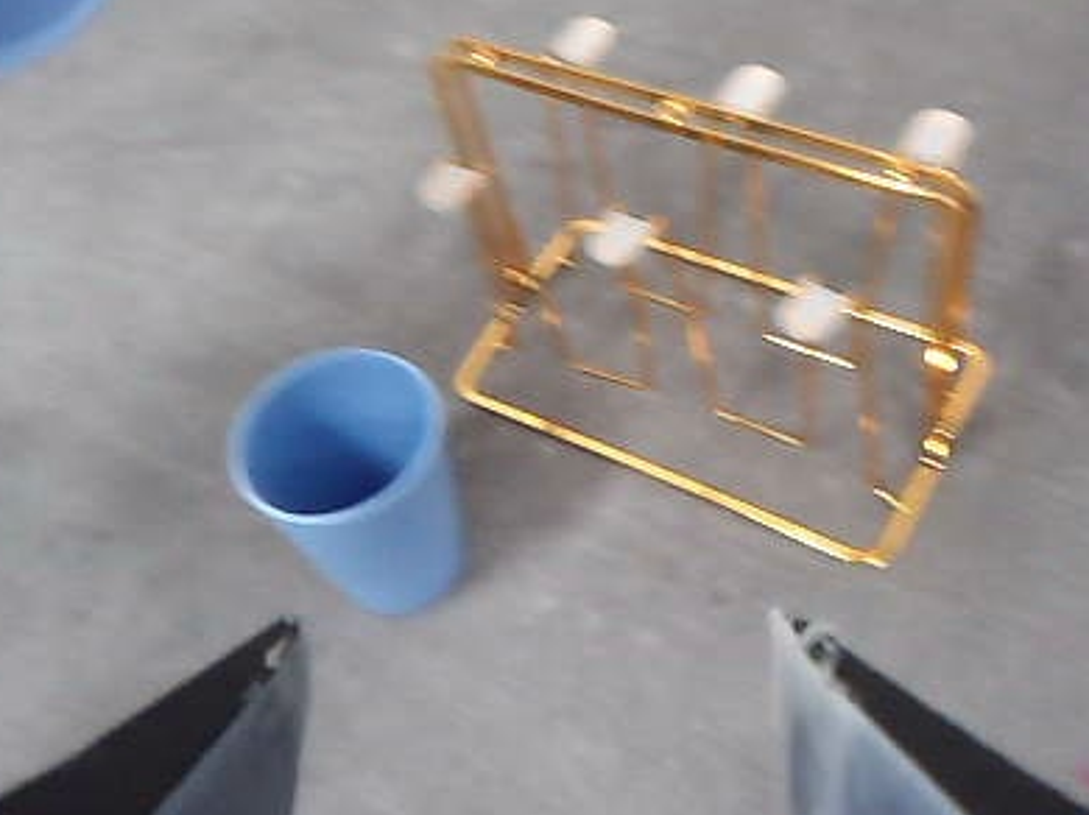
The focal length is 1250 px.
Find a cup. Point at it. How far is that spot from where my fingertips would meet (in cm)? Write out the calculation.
Where the fingertips would meet: pixel (571, 710), depth ≈ 12.3 cm
Cup: pixel (336, 442), depth ≈ 54.6 cm
Ahead = object depth − fingertip depth = 54.6 − 12.3 = 42.3 cm
Right of the fingertips ≈ -9.9 cm
Down from the fingertips ≈ -1.5 cm
Straight-line distance = √(ahead² + right² + down²) = √(42.3² + (-9.9)² + (-1.5)²) = 43.5 cm
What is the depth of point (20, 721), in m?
0.562
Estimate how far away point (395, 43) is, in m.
0.797
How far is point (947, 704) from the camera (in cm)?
50.0
